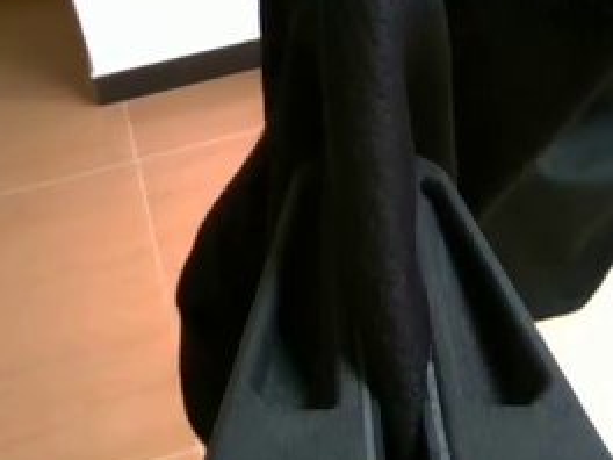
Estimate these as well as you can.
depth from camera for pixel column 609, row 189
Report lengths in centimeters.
It's 59.7 cm away.
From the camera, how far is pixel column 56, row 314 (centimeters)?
Depth: 143.1 cm.
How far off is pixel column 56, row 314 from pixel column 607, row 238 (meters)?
It's about 1.077 m.
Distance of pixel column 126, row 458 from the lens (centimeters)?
Maybe 123.3 cm.
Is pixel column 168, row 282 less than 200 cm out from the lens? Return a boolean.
True
